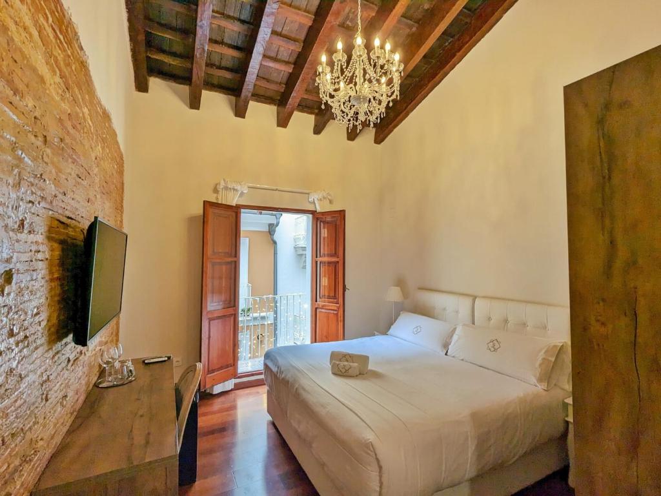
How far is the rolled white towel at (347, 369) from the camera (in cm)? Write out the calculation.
Opposite edges: (330, 367), (359, 370)
Physical size across the view ≈ 21.8 cm
Apparent size = √((359 − 330)² + (370 − 367)²) = 29 px
Focal length ≈ 300 px
Depth = focal length × physical size / apparent size = 300 × 21.8 / 29 = 225.5 cm
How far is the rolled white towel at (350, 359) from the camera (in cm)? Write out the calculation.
Opposite edges: (329, 359), (368, 365)
Physical size across the view ≈ 30.6 cm
Apparent size = √((368 − 329)² + (365 − 359)²) = 39 px
Depth = focal length × physical size / apparent size = 300 × 30.6 / 39 = 235.4 cm
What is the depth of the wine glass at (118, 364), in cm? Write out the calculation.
Opposite edges: (115, 345), (121, 382)
Physical size across the view ≈ 22.5 cm
Apparent size = √((121 − 115)² + (382 − 345)²) = 37 px
Depth = focal length × physical size / apparent size = 300 × 22.5 / 37 = 182.4 cm
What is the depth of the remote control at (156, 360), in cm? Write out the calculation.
Opposite edges: (142, 362), (171, 357)
Physical size across the view ≈ 21.4 cm
Apparent size = √((171 − 142)² + (362 − 357)²) = 29 px
Depth = focal length × physical size / apparent size = 300 × 21.4 / 29 = 221.4 cm
